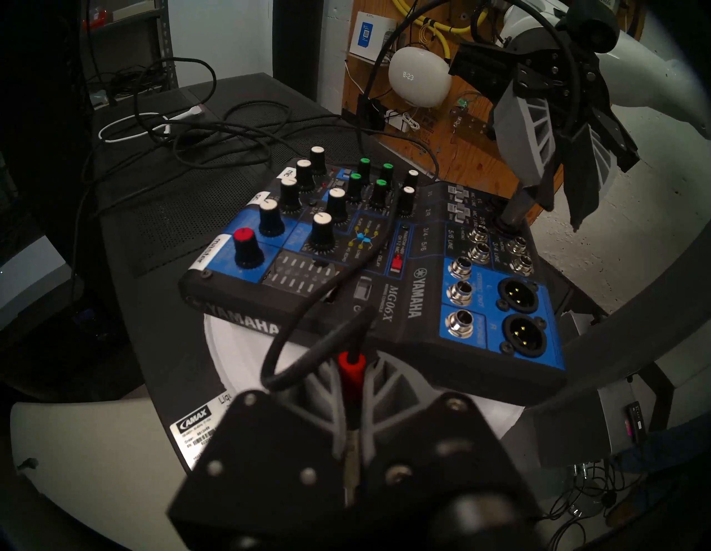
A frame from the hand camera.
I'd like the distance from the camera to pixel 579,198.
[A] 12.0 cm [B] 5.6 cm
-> A
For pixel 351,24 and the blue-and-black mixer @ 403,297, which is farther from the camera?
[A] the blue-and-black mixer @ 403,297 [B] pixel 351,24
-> B
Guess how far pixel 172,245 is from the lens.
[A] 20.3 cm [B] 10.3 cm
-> A
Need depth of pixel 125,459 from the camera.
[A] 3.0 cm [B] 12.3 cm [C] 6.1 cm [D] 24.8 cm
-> D
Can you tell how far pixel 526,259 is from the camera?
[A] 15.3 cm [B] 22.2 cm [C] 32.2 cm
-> A
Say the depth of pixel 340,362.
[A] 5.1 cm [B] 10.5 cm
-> B
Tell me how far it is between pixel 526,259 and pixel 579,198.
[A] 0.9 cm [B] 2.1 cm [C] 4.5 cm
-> C
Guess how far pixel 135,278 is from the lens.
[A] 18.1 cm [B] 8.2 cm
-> A
